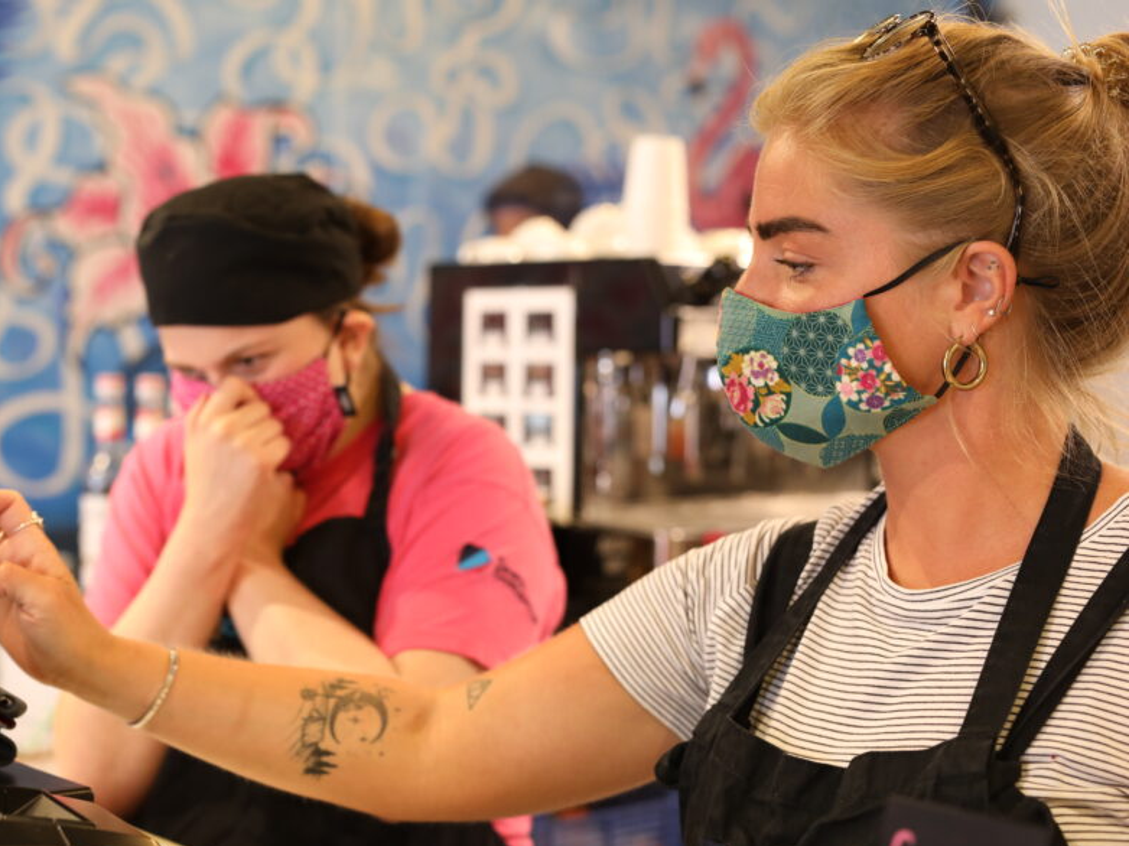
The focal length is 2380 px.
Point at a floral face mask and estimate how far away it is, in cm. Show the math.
Location: (816, 374)
Edge pixels: (718, 354), (934, 402)
Size in the image = sqrt((934 - 718)^2 + (402 - 354)^2) = 221 px
Real size: about 13.5 cm
Depth = focal length * real size / size in the image = 2380 * 13.5 / 221 = 145.4 cm
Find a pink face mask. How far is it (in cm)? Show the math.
Location: (286, 407)
Edge pixels: (169, 380), (342, 423)
Size in the image = sqrt((342 - 169)^2 + (423 - 380)^2) = 178 px
Real size: about 13.5 cm
Depth = focal length * real size / size in the image = 2380 * 13.5 / 178 = 180.5 cm
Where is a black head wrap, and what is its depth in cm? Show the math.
Location: (249, 251)
Edge pixels: (139, 263), (357, 240)
Size in the image = sqrt((357 - 139)^2 + (263 - 240)^2) = 219 px
Real size: about 16.2 cm
Depth = focal length * real size / size in the image = 2380 * 16.2 / 219 = 176.1 cm
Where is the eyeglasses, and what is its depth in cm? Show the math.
Location: (988, 129)
Edge pixels: (892, 16), (1019, 241)
Size in the image = sqrt((1019 - 892)^2 + (241 - 16)^2) = 258 px
Real size: about 15.7 cm
Depth = focal length * real size / size in the image = 2380 * 15.7 / 258 = 144.8 cm
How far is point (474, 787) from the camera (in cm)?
155.2
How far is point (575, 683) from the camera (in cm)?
153.8
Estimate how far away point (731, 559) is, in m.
1.52
